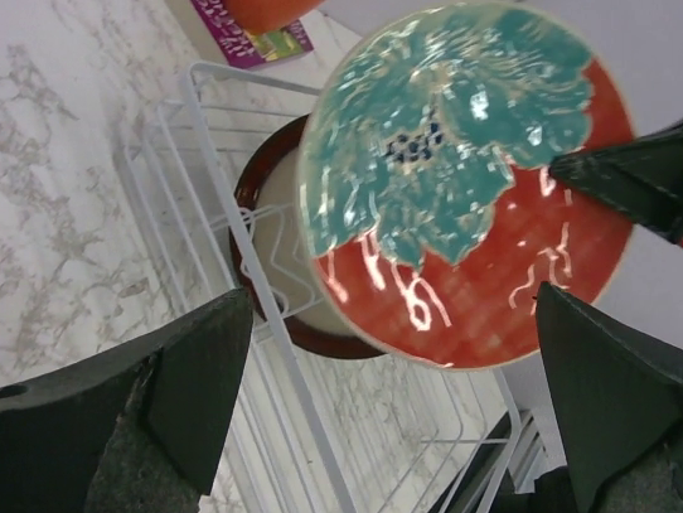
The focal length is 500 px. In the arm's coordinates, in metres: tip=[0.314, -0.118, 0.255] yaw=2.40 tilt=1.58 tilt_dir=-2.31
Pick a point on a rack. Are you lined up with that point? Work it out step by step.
Rack: pixel (352, 446)
Spot straight below the gripper: (25, 448)
Gap right in the image ≈ 0.275 m
Gap up in the image ≈ 0.069 m
Image right, in the arm's axes = (cos(yaw), sin(yaw)) = (cos(2.40), sin(2.40)) = (-0.737, 0.675)
Image up, in the arm's axes = (-sin(yaw), cos(yaw)) = (-0.675, -0.737)
Move = gap right × image right + gap up × image up = 0.275 × (-0.737, 0.675) + 0.069 × (-0.675, -0.737) = (-0.249, 0.135) m
Goal = tip + move = (0.314, -0.118) + (-0.249, 0.135) = (0.065, 0.017) m
Length of the move = √((-0.249)² + 0.135²) = 0.283 m
Lined up (within 0.02 m)? 0.283 ≥ 0.02, so no
